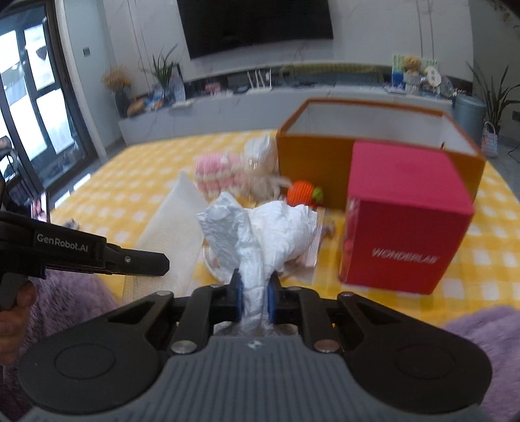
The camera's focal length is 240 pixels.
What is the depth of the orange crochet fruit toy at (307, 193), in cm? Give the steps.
Physical size ≈ 4.7 cm
Opposite edges: (287, 193), (322, 193)
Apparent size = 322 - 287 = 35 px
Distance = focal length × physical size / apparent size = 240 × 4.7 / 35 = 32.2 cm
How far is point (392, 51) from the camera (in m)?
1.270
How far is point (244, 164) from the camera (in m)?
0.334
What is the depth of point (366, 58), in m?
1.398
